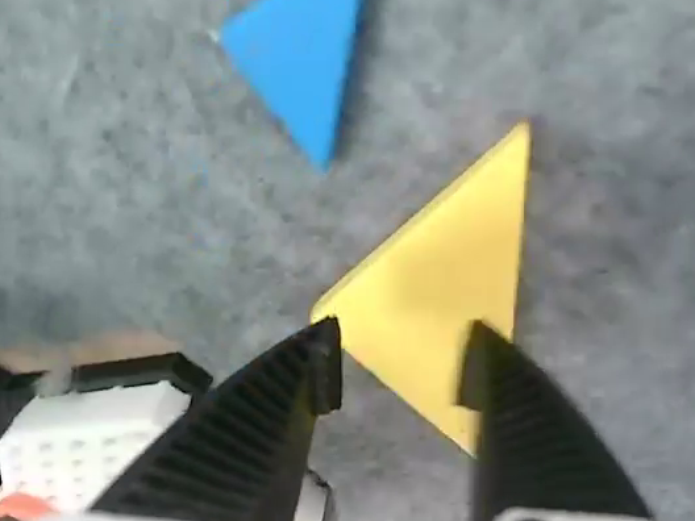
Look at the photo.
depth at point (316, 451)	18.6 cm
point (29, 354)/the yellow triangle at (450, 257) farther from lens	Point (29, 354)
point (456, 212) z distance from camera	12.8 cm
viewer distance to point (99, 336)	17.1 cm
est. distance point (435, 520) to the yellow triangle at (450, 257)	10.6 cm
